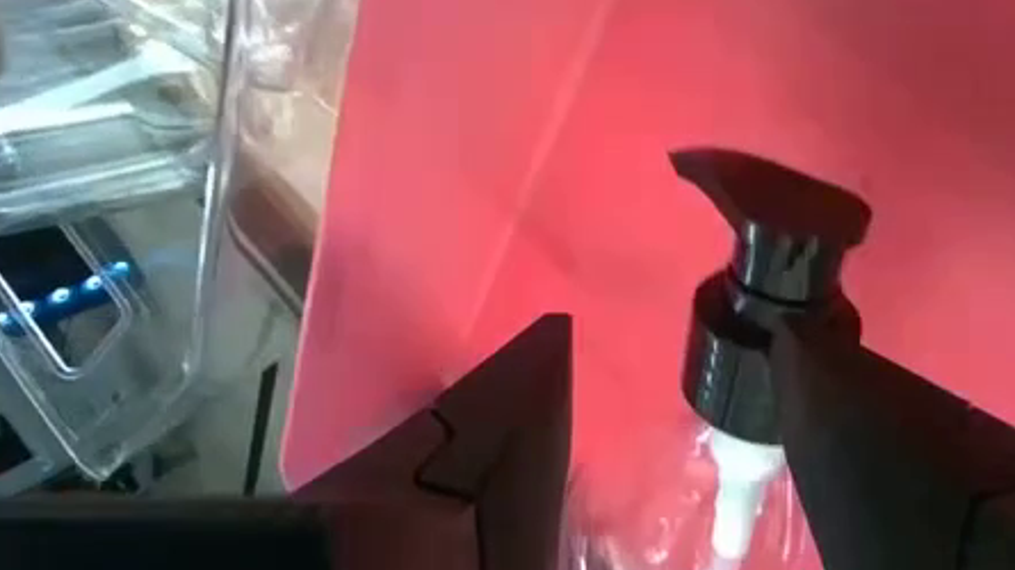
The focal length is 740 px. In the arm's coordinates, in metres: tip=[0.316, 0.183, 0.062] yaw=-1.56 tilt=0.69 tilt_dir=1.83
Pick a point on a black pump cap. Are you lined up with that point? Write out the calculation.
Black pump cap: pixel (772, 240)
Where the gripper would land if lowered vertically: (721, 314)
Offset right in the image ≈ 0.006 m
Offset up in the image ≈ 0.014 m
Image right, in the arm's axes = (cos(yaw), sin(yaw)) = (cos(-1.56), sin(-1.56)) = (0.011, -1.000)
Image up, in the arm's axes = (-sin(yaw), cos(yaw)) = (1.000, 0.011)
Move = offset right × image right + offset up × image up = 0.006 × (0.011, -1.000) + 0.014 × (1.000, 0.011) = (0.014, -0.006) m
Target = tip + move = (0.316, 0.183) + (0.014, -0.006) = (0.330, 0.177) m
Distance to move = √(0.014² + (-0.006)²) = 0.015 m
Lined up (within 0.02 m)? 0.015 < 0.02, so yes
